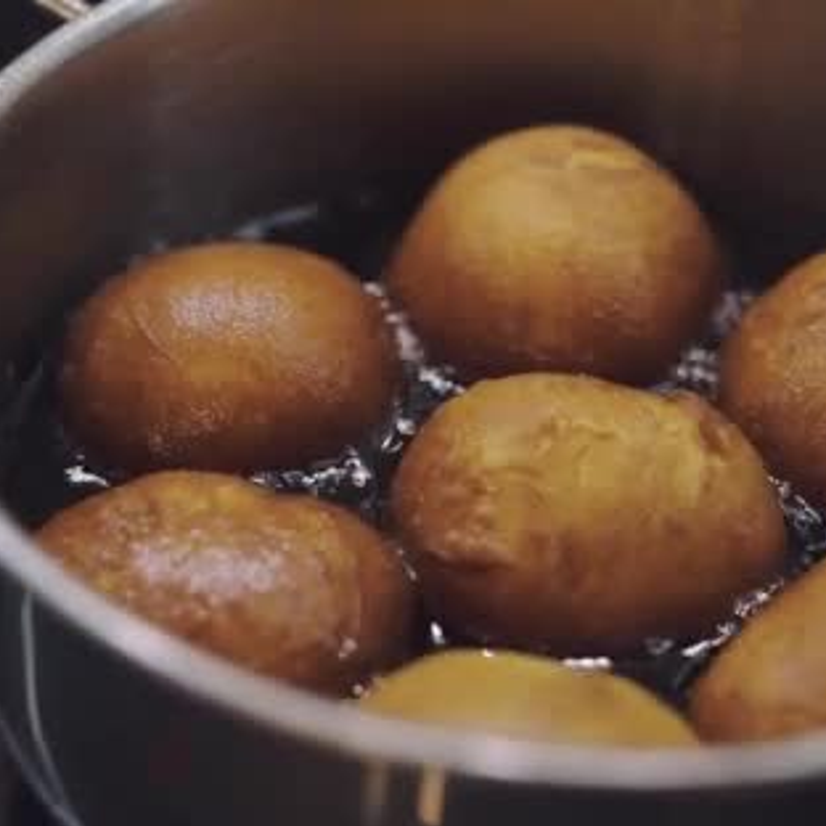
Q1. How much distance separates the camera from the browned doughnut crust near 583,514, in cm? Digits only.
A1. 47.6

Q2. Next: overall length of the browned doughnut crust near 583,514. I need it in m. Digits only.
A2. 0.069

